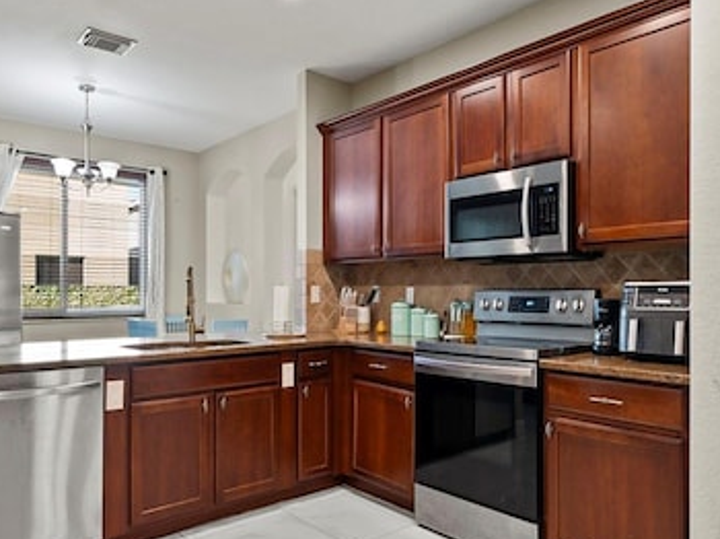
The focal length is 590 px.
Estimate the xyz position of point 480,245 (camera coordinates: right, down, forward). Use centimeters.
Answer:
(62, -12, 308)

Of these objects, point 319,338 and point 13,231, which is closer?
point 319,338

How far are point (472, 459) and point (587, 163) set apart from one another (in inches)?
56.8

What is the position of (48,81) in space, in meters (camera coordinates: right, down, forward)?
(-2.26, -1.37, 4.26)

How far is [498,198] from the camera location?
3005 mm

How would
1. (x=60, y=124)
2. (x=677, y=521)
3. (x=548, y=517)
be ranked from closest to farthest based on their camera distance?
(x=677, y=521) → (x=548, y=517) → (x=60, y=124)

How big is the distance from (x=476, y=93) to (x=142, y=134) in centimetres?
373

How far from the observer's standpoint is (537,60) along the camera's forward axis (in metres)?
2.88

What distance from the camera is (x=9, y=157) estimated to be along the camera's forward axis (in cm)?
512

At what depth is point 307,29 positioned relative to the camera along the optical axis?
350 cm

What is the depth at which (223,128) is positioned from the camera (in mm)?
5576

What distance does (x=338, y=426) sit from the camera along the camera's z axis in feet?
11.5

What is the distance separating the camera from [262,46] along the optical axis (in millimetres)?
3717

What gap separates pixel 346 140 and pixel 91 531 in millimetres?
2703

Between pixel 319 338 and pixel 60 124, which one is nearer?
pixel 319 338

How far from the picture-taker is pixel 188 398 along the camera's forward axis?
2871 millimetres

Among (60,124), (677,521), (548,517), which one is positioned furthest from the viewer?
(60,124)

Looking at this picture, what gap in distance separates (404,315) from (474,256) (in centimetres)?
81

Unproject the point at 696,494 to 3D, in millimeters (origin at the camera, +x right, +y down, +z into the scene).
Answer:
(1095, 735, 1956)

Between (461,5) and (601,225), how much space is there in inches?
57.3

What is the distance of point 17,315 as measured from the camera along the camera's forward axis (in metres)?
4.56

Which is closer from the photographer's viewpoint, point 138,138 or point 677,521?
point 677,521

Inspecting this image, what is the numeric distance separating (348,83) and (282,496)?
2891mm
